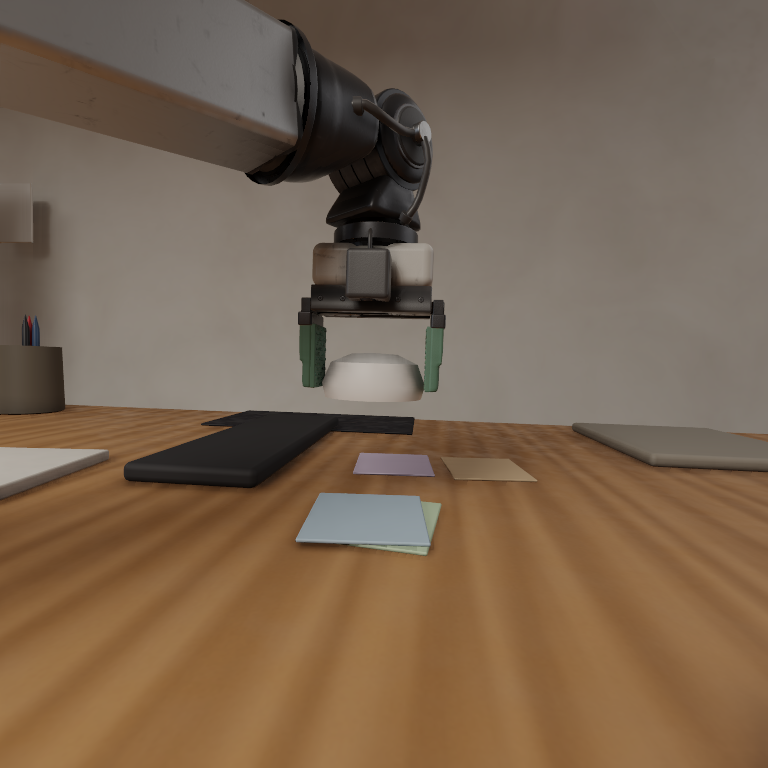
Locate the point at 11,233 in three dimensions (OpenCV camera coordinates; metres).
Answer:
(-1.278, -0.516, 1.427)

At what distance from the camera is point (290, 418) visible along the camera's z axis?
814 mm

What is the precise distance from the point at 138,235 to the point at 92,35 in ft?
5.164

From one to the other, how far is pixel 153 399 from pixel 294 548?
56.92 inches

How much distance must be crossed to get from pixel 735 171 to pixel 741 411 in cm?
75.8

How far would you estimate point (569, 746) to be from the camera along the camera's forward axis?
5.97 inches

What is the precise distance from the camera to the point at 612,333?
136.3 cm

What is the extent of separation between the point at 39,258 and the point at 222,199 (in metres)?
0.731

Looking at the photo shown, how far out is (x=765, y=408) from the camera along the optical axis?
4.371 feet

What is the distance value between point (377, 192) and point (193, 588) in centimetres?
29.1

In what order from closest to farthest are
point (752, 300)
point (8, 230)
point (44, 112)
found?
1. point (44, 112)
2. point (752, 300)
3. point (8, 230)

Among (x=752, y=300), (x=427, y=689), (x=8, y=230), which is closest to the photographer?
(x=427, y=689)

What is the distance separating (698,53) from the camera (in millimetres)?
1299

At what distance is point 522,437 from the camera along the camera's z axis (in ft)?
2.642

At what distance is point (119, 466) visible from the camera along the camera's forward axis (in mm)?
511

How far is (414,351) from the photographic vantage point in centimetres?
142.5

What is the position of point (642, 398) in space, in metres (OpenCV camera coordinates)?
(0.848, 0.048, 1.365)

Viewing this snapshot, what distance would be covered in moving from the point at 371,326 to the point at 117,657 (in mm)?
1289

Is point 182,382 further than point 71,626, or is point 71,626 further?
point 182,382

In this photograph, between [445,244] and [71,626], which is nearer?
[71,626]

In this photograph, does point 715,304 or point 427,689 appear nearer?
point 427,689

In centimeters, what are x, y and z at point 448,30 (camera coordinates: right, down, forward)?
(21.1, -115.9, 136.3)

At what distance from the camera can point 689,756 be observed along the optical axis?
0.149 meters
